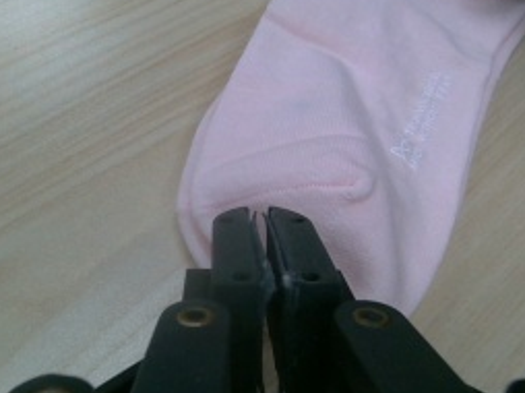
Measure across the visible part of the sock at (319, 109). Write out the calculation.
True span ~ 8.0 cm
Opposite edges: (232, 77), (469, 164)
Apparent span = sqrt((469 - 232)**2 + (164 - 77)**2) = 252 px
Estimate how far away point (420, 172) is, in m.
0.133
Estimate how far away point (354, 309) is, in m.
0.073
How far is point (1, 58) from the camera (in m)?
0.150
